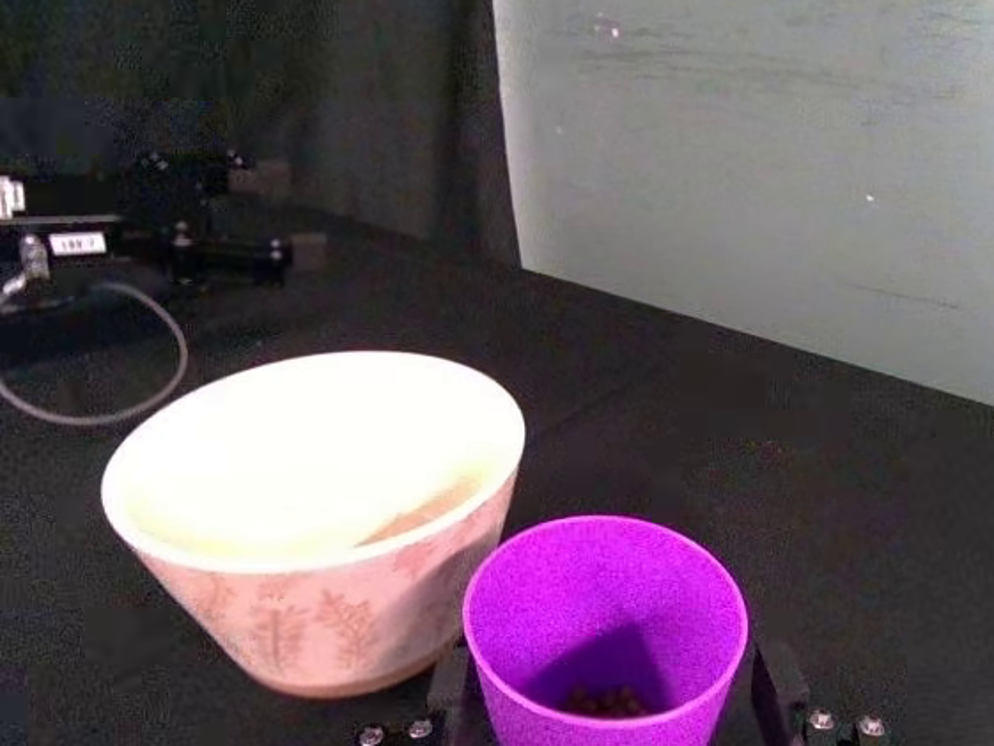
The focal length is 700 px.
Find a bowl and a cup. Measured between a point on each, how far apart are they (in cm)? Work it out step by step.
Bowl: at (319, 498), depth: about 29.5 cm
Cup: at (605, 656), depth: about 17.0 cm
Difference in the image plane: about 11.6 cm
Depth difference = 29.5 - 17.0 = 12.5 cm
Distance = sqrt(difference in the image plane^2 + depth difference^2) = sqrt(11.6^2 + 12.5^2) = 17.1 cm
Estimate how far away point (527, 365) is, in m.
0.46
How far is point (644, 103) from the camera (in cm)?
80.8
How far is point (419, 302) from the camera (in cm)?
55.5
